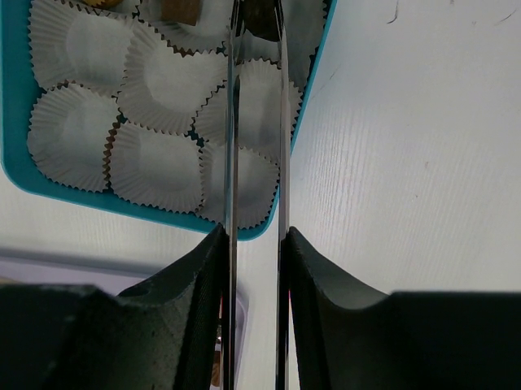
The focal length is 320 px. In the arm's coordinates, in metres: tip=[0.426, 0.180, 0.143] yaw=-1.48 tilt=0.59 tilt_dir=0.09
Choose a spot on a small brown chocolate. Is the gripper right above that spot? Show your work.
Small brown chocolate: pixel (189, 15)
Where the gripper would land: (258, 179)
Gap right in the picture ≈ -0.047 m
Gap up in the picture ≈ 0.115 m
Picture right, in the arm's axes = (cos(yaw), sin(yaw)) = (cos(-1.48), sin(-1.48)) = (0.091, -0.996)
Picture up, in the arm's axes = (-sin(yaw), cos(yaw)) = (0.996, 0.091)
Move = gap right · picture right + gap up · picture up = -0.047 · (0.091, -0.996) + 0.115 · (0.996, 0.091) = (0.110, 0.057) m
New position = tip + move = (0.426, 0.180) + (0.110, 0.057) = (0.536, 0.237) m
Distance to move = √(0.110² + 0.057²) = 0.124 m
Lined up (within 0.02 m)? 0.124 ≥ 0.02, so no
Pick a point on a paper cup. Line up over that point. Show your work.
Paper cup: pixel (73, 118)
Where the gripper would land: (258, 179)
Gap right in the picture ≈ -0.144 m
Gap up in the picture ≈ 0.046 m
Picture right, in the arm's axes = (cos(yaw), sin(yaw)) = (cos(-1.48), sin(-1.48)) = (0.091, -0.996)
Picture up, in the arm's axes = (-sin(yaw), cos(yaw)) = (0.996, 0.091)
Move = gap right · picture right + gap up · picture up = -0.144 · (0.091, -0.996) + 0.046 · (0.996, 0.091) = (0.033, 0.148) m
New position = tip + move = (0.426, 0.180) + (0.033, 0.148) = (0.459, 0.328) m
Distance to move = √(0.033² + 0.148²) = 0.152 m
Already lined up (within 0.02 m)? 0.152 ≥ 0.02, so no
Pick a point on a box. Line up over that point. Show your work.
Box: pixel (20, 89)
Where the gripper would land: (258, 179)
Gap right in the picture ≈ -0.155 m
Gap up in the picture ≈ 0.065 m
Picture right, in the arm's axes = (cos(yaw), sin(yaw)) = (cos(-1.48), sin(-1.48)) = (0.091, -0.996)
Picture up, in the arm's axes = (-sin(yaw), cos(yaw)) = (0.996, 0.091)
Move = gap right · picture right + gap up · picture up = -0.155 · (0.091, -0.996) + 0.065 · (0.996, 0.091) = (0.051, 0.160) m
New position = tip + move = (0.426, 0.180) + (0.051, 0.160) = (0.477, 0.340) m
Distance to move = √(0.051² + 0.160²) = 0.168 m
Already lined up (within 0.02 m)? 0.168 ≥ 0.02, so no
